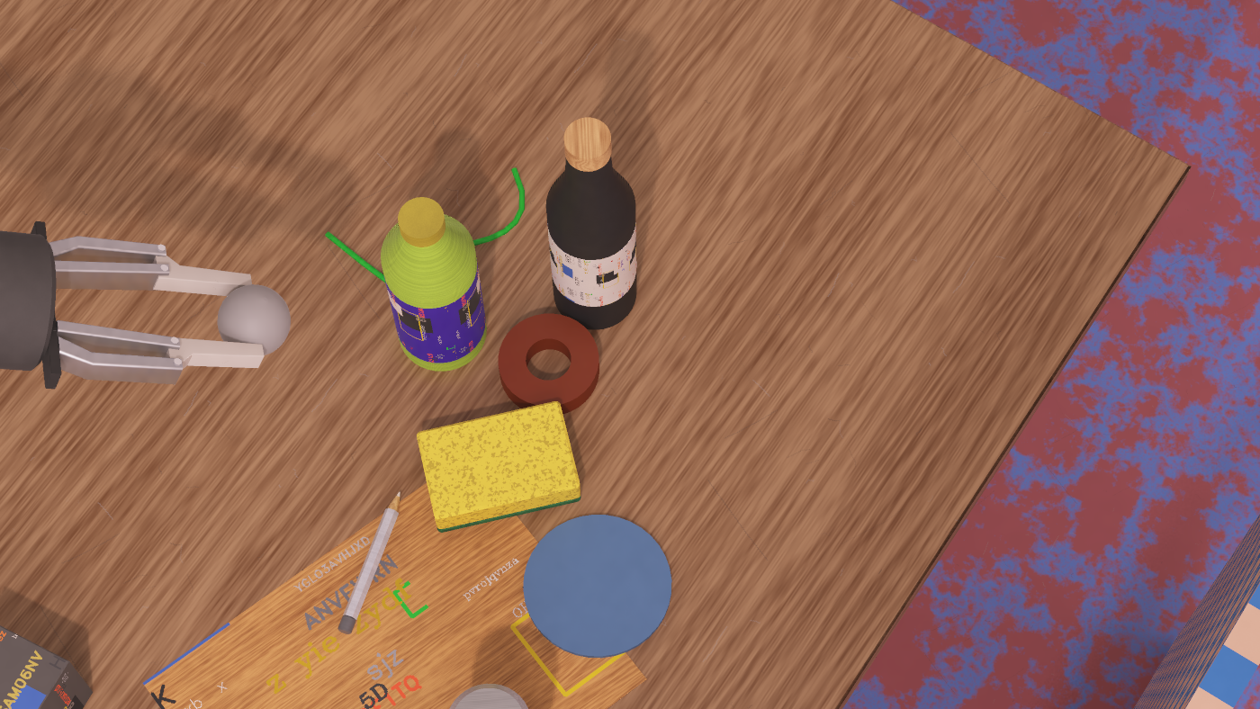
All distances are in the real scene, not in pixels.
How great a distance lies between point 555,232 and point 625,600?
255mm

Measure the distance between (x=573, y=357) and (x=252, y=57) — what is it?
1.163 feet

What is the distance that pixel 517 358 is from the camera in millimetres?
1726

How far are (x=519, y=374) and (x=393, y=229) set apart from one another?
15.2cm

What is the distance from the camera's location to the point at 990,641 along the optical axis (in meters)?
2.597

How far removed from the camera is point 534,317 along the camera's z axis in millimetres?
1739

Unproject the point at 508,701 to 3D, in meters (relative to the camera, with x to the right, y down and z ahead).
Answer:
(-0.075, 0.213, 1.508)

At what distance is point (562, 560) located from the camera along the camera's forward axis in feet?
5.516

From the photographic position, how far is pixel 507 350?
1.729 m

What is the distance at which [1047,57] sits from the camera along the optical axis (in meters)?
2.880

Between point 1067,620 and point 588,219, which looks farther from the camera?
point 1067,620

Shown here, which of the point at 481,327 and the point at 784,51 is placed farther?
the point at 784,51

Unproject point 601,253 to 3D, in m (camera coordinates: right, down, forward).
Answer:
(-0.019, -0.068, 1.642)

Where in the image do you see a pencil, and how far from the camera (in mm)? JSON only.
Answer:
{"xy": [369, 567], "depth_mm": 1675}

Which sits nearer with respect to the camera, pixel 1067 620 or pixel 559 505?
pixel 559 505

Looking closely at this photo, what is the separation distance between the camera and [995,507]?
2.657 metres

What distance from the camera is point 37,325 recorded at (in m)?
1.351

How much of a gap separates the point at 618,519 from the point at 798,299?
0.213m
